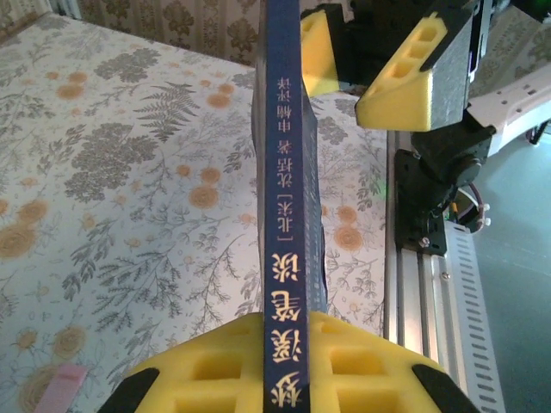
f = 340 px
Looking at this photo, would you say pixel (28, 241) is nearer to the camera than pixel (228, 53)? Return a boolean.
true
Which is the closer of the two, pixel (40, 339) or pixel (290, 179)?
pixel (290, 179)
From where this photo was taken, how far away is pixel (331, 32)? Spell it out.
twenty-three centimetres
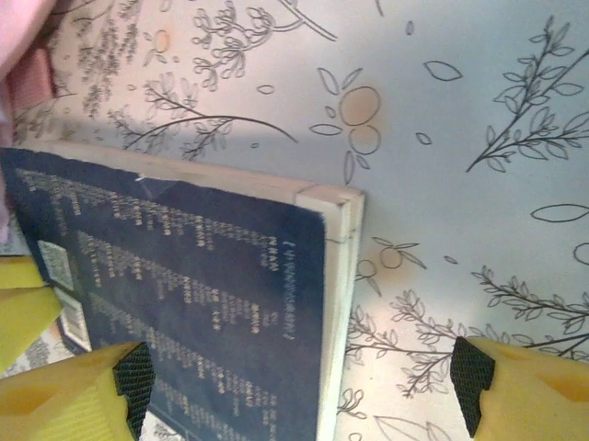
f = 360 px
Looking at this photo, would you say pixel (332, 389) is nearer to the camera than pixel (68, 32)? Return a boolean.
true
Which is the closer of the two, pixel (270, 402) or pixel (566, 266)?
pixel (566, 266)
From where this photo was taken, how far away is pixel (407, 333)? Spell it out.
eleven centimetres
